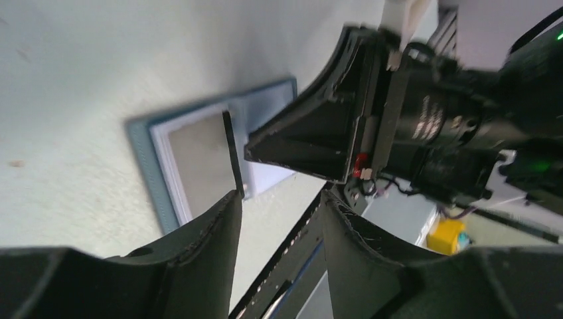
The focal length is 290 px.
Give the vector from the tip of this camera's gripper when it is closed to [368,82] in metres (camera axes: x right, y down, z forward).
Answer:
(0.052, -0.064, 0.021)

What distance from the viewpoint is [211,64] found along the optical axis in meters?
0.21

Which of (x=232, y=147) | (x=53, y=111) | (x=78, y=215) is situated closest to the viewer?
(x=53, y=111)

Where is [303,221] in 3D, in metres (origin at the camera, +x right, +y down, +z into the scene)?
(0.027, 0.078, 0.366)

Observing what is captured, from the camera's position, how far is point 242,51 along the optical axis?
0.23 m

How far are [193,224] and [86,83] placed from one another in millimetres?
127

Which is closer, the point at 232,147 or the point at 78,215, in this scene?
the point at 78,215

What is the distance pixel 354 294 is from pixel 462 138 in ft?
0.55

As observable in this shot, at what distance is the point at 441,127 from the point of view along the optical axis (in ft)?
0.61

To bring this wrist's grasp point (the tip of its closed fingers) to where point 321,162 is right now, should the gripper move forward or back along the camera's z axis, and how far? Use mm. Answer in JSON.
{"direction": "forward", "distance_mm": 63}

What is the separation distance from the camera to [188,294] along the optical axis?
63 mm

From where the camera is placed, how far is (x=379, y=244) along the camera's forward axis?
0.08 meters

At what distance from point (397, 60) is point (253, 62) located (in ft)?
0.41

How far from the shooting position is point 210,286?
0.266 ft

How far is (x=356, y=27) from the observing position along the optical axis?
0.646 ft

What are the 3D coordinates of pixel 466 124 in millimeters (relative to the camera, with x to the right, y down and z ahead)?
(120, -24, 185)

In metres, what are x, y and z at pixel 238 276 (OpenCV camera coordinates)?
(-0.048, 0.125, 0.307)

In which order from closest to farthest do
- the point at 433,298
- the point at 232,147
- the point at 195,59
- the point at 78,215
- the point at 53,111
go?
the point at 433,298 → the point at 53,111 → the point at 78,215 → the point at 195,59 → the point at 232,147

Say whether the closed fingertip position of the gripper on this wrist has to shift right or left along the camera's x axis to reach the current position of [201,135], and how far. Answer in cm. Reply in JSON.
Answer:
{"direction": "left", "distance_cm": 6.0}

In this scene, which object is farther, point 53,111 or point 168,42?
point 168,42

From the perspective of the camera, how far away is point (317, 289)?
17.27 inches

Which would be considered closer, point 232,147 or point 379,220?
point 232,147

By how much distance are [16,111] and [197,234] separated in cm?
13.5

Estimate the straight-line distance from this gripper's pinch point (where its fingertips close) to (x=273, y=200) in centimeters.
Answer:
16.6

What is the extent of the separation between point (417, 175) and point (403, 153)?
0.127 ft

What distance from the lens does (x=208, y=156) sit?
224mm

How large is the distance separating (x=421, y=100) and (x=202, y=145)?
0.16 metres
